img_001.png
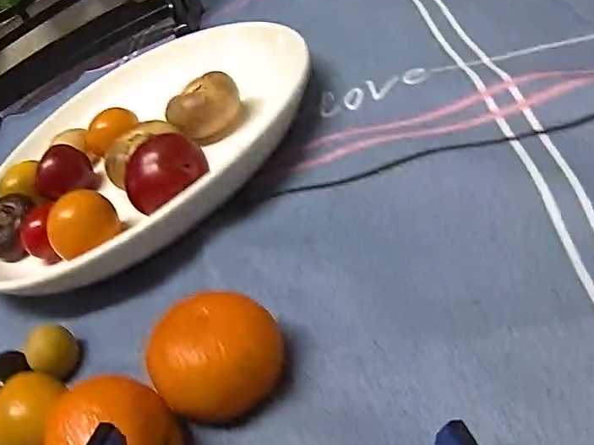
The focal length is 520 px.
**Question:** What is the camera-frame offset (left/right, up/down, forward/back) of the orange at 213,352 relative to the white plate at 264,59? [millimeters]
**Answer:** Left by 9 millimeters, down by 169 millimeters and back by 157 millimeters.

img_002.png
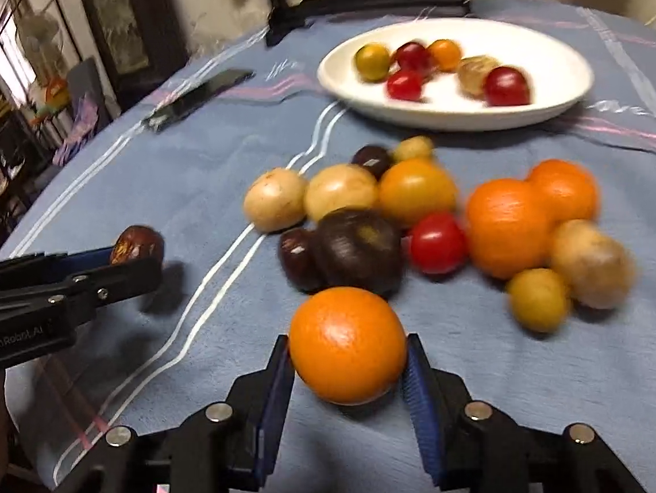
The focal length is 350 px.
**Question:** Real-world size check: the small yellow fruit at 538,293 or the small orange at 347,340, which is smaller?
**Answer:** The small yellow fruit.

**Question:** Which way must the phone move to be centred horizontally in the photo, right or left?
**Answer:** Right.

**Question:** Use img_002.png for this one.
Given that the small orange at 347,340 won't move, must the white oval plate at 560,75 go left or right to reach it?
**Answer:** Left.

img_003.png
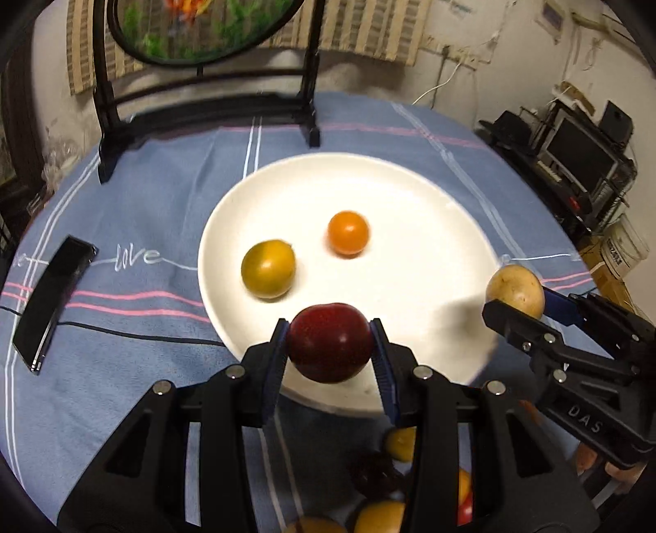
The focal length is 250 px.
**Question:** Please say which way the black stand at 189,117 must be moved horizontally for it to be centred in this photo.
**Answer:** Right.

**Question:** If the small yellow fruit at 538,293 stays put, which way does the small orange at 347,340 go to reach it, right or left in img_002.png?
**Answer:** Right.

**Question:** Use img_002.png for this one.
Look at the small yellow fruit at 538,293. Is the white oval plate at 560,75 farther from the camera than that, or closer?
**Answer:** Farther.

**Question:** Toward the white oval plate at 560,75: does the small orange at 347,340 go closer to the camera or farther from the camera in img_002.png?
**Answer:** Farther.

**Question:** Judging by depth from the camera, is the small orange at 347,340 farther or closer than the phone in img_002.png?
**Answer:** Closer.

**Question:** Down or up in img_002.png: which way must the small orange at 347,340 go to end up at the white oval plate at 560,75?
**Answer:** Up.

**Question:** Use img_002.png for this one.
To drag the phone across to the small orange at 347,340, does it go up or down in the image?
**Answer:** Down.

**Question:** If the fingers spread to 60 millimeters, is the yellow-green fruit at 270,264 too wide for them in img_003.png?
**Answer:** No.

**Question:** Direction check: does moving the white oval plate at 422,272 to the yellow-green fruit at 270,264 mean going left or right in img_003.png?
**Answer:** Left.

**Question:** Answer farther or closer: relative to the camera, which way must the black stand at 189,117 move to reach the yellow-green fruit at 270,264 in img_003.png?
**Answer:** Closer.

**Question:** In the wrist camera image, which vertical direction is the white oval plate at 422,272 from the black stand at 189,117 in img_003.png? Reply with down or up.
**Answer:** Down.

